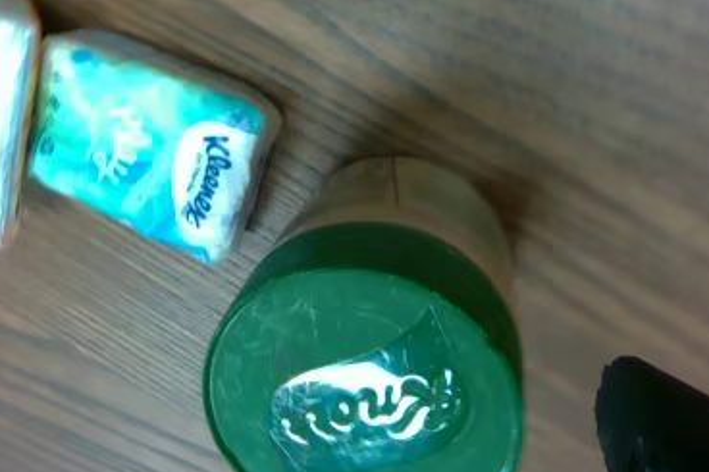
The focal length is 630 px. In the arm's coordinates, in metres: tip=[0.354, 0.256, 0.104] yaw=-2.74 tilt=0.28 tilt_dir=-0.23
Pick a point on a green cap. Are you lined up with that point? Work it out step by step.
Green cap: at (365, 401)
Spot straight below the gripper: (330, 308)
Gap right in the picture ≈ 0.008 m
Gap up in the picture ≈ -0.017 m
Picture right, in the arm's axes = (cos(yaw), sin(yaw)) = (cos(-2.74), sin(-2.74)) = (-0.920, -0.391)
Picture up, in the arm's axes = (-sin(yaw), cos(yaw)) = (0.391, -0.920)
Move = gap right × picture right + gap up × picture up = 0.008 × (-0.920, -0.391) + (-0.017) × (0.391, -0.920) = (-0.014, 0.013) m
New position = tip + move = (0.354, 0.256) + (-0.014, 0.013) = (0.340, 0.269) m
Distance to move = √((-0.014)² + 0.013²) = 0.019 m
Lined up (within 0.02 m)? 0.019 < 0.02, so yes
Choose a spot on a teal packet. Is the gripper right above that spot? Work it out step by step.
Teal packet: at (155, 133)
Spot straight below the gripper: (330, 308)
Gap right in the picture ≈ -0.065 m
Gap up in the picture ≈ 0.017 m
Picture right, in the arm's axes = (cos(yaw), sin(yaw)) = (cos(-2.74), sin(-2.74)) = (-0.920, -0.391)
Picture up, in the arm's axes = (-sin(yaw), cos(yaw)) = (0.391, -0.920)
Move = gap right × picture right + gap up × picture up = -0.065 × (-0.920, -0.391) + 0.017 × (0.391, -0.920) = (0.066, 0.010) m
New position = tip + move = (0.354, 0.256) + (0.066, 0.010) = (0.420, 0.266) m
Distance to move = √(0.066² + 0.010²) = 0.067 m
Lined up (within 0.02 m)? 0.067 ≥ 0.02, so no
